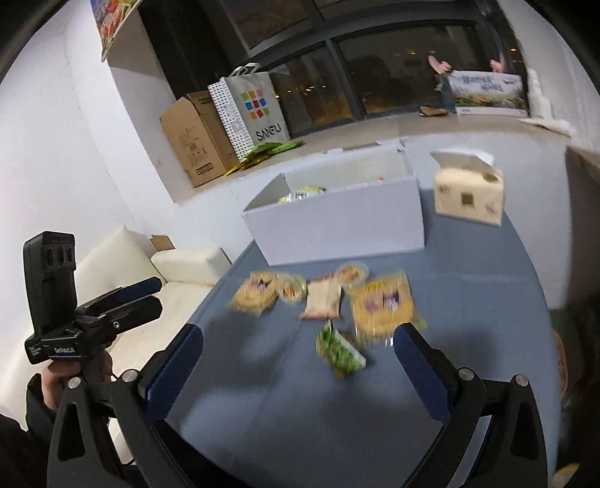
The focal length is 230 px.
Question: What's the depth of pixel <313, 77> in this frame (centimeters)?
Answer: approx. 81.6 cm

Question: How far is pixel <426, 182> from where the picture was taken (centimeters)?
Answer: approx. 45.3 cm

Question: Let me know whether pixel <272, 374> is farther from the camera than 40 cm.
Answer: no

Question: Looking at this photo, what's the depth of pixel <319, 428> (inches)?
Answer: approx. 7.1 in

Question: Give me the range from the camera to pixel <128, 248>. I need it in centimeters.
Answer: approx. 107.1 cm

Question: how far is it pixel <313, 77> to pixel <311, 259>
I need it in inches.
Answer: approx. 36.9 in

